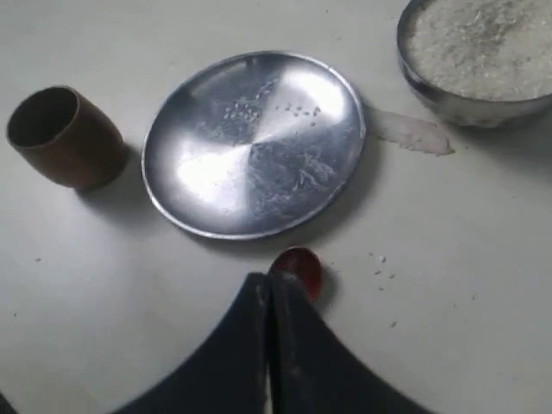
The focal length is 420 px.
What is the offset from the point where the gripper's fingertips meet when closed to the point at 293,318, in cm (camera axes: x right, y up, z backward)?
(0.5, 0.5, 3.1)

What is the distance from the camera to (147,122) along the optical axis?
430 mm

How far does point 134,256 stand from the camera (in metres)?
0.354

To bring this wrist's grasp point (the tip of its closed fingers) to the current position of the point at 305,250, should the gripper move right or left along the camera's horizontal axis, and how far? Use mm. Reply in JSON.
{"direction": "right", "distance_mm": 23}

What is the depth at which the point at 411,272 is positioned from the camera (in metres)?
0.301

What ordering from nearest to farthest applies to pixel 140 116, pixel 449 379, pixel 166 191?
1. pixel 449 379
2. pixel 166 191
3. pixel 140 116

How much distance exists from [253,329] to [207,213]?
273 millimetres

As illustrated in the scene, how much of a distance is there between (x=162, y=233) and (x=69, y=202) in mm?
107

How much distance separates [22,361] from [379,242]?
0.288m

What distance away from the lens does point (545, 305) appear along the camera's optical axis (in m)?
0.272

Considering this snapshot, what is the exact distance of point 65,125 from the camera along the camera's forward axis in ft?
1.282

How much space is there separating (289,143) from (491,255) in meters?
0.181

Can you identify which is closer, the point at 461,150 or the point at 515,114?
the point at 515,114

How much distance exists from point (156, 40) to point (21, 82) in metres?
0.169

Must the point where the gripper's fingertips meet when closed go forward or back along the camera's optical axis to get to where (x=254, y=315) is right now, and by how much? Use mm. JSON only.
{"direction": "back", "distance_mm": 29}

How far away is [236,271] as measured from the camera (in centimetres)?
32.8

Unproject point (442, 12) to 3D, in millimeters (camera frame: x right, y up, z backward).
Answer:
(132, 139, -339)

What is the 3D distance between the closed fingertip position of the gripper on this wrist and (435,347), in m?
0.198

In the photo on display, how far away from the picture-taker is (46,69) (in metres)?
0.511

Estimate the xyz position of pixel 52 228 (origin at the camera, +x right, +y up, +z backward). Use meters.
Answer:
(-0.201, -0.035, -0.388)

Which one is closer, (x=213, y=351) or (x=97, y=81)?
(x=213, y=351)

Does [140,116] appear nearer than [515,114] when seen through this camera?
No

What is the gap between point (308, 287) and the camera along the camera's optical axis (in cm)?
29.7

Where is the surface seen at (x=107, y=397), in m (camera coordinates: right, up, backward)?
(-0.118, -0.147, -0.303)

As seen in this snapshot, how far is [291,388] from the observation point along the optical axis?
6.6 centimetres

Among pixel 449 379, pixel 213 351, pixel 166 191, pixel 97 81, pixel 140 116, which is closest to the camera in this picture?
pixel 213 351

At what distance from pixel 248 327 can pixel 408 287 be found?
0.235 meters
